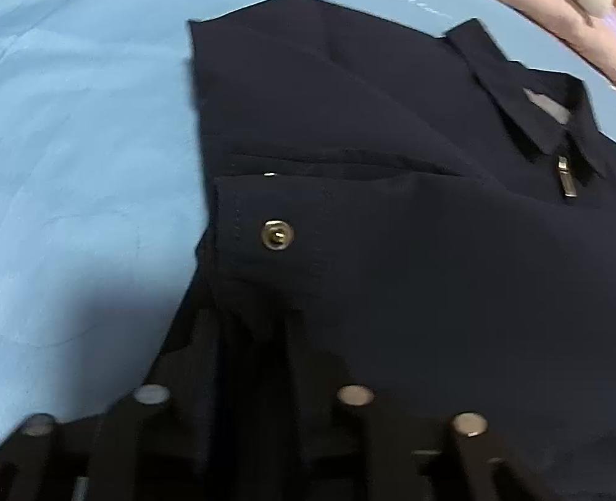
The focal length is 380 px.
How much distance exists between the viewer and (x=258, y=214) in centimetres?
11.6

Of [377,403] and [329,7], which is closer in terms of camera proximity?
[377,403]

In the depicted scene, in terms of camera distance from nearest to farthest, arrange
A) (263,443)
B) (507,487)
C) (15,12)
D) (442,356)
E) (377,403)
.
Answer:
(507,487)
(377,403)
(263,443)
(442,356)
(15,12)

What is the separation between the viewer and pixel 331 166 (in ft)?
0.421

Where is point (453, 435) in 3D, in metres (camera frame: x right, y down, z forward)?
(0.032, 0.039, 0.070)

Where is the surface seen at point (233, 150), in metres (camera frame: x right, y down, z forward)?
(-0.026, -0.036, 0.130)

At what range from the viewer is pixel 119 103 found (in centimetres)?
15.2

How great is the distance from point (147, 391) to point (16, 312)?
7.3 cm

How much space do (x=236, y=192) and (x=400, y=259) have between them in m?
0.061

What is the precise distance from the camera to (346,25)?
20.0cm

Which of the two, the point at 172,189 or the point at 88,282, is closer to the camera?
the point at 88,282

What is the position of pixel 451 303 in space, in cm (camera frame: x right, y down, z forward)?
(5.5, 2.0, 13.6)

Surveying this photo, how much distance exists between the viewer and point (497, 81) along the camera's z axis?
0.227 meters

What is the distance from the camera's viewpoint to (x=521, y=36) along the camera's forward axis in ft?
1.144

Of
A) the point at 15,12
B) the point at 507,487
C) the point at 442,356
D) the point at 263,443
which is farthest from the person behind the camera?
the point at 15,12

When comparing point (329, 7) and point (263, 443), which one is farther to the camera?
point (329, 7)

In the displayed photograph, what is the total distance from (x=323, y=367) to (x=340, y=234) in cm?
4.7

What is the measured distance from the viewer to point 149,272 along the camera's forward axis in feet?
0.410

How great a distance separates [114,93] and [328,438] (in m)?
0.171

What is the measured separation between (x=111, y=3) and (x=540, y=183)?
30.3cm

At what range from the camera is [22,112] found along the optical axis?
134 mm

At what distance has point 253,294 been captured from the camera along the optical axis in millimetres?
113

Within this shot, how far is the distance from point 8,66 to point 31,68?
17mm
